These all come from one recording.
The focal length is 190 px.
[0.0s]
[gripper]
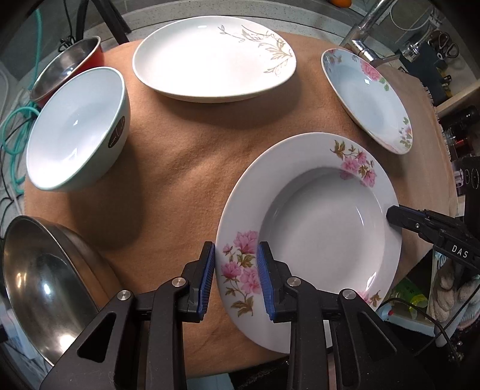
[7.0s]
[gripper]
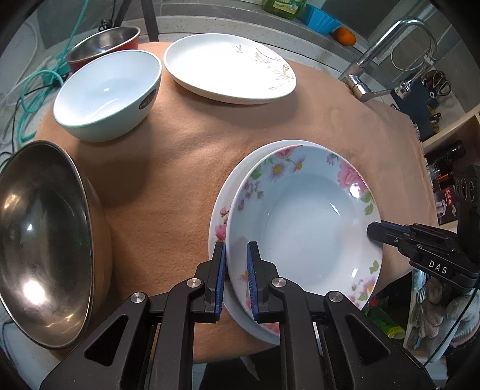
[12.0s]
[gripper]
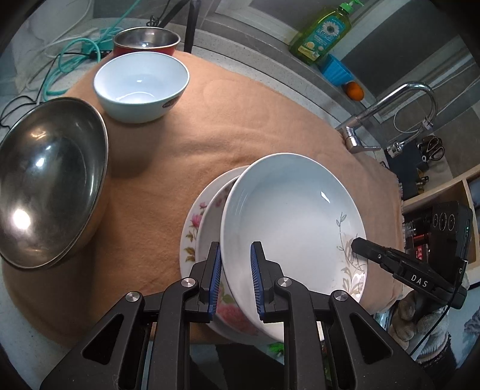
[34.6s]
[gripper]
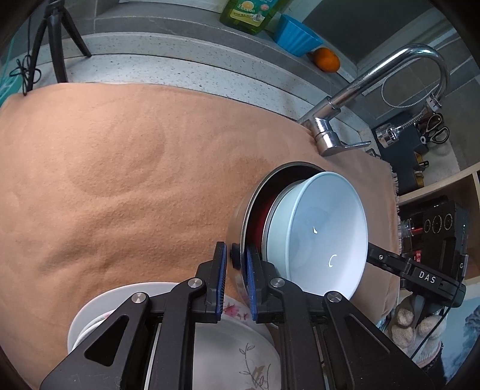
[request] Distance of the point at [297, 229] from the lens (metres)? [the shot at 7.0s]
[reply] 0.17
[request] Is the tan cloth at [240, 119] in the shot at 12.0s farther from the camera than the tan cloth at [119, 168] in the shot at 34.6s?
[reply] yes
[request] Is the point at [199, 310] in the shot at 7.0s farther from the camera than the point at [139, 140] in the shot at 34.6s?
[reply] no
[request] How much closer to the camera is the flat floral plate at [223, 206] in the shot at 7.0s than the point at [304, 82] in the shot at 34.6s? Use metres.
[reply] 0.21
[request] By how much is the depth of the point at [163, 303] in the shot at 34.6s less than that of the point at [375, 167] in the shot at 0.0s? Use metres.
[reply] 0.08
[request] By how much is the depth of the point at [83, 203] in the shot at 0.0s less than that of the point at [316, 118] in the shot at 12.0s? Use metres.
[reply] 0.24
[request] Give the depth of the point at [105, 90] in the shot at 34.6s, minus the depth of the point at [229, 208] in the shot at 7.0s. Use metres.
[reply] 0.03
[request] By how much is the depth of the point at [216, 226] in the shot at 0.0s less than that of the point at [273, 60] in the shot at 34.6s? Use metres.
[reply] 0.15
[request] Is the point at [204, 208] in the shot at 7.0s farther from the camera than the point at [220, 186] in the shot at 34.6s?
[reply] no
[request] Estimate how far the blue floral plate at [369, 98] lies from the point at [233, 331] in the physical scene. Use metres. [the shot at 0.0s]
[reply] 0.35
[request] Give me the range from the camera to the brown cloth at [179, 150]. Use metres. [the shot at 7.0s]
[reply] 0.17
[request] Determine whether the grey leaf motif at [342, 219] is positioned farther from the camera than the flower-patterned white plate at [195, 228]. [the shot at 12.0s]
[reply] yes
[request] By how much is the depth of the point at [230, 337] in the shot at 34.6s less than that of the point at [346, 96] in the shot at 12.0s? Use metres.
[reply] 0.33
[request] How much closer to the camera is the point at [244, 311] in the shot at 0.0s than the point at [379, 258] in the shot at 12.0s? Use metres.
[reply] 0.03
